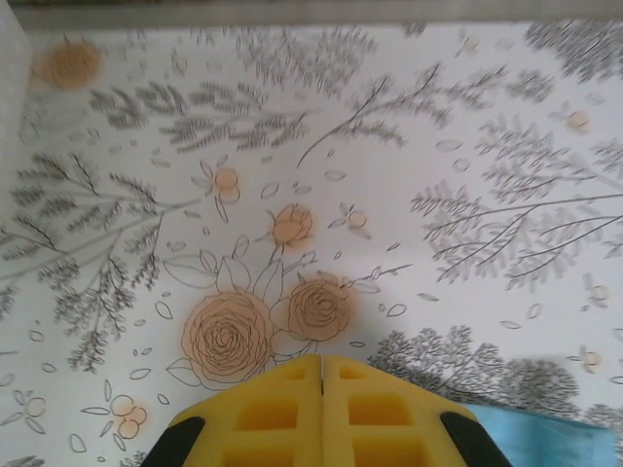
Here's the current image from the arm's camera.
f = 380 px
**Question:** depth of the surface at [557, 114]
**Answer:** 7.2 in

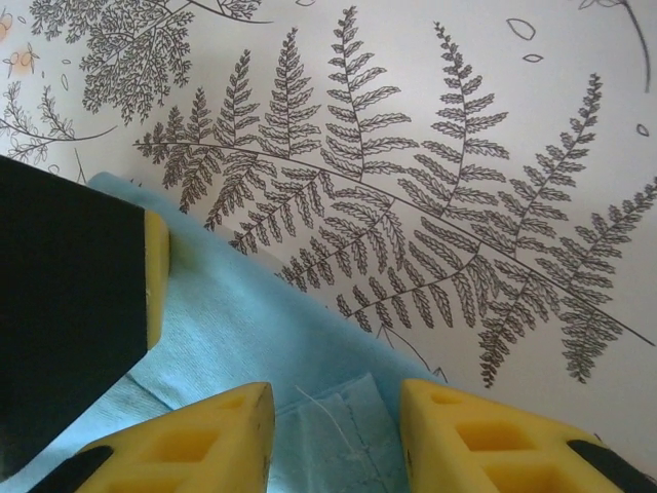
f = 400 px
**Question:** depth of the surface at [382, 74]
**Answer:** 4.6 in

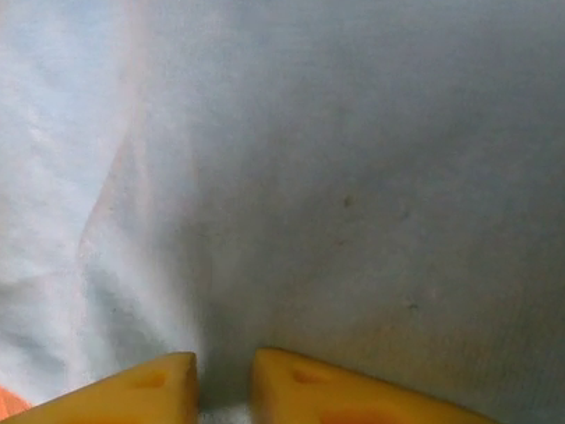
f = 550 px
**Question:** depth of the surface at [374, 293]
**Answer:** 3.0 in

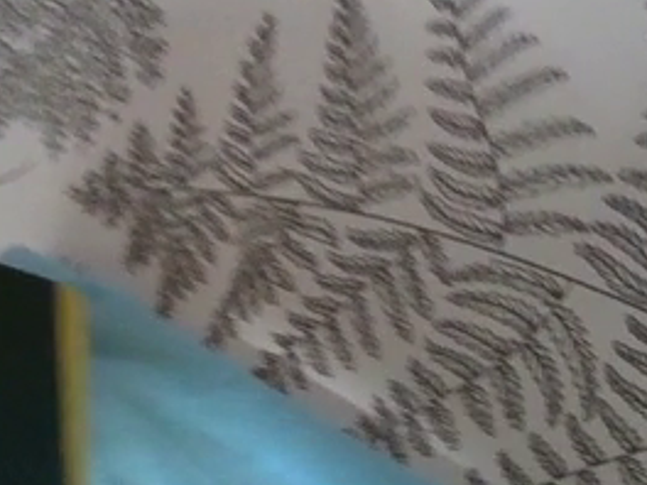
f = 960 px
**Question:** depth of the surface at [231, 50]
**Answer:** 7.1 in

